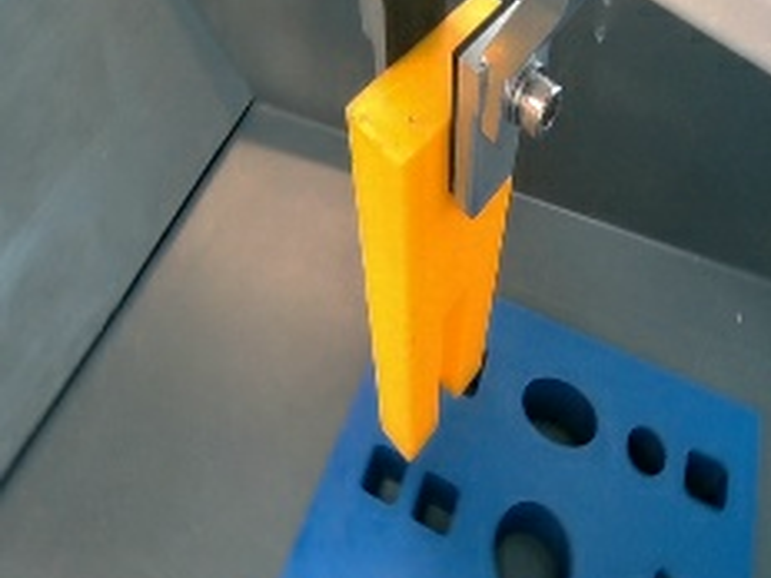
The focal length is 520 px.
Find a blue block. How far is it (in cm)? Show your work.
Position in the image: (589, 509)
Endpoints: (320, 491), (756, 491)
Size in the image = 756 − 320 = 436 px
True size ≈ 24.6 cm
Distance from the camera = focal length × true size ÷ size in the image = 520 × 24.6 ÷ 436 = 29.3 cm
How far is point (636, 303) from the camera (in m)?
0.402
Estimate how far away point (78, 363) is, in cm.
40.3
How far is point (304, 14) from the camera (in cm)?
46.1
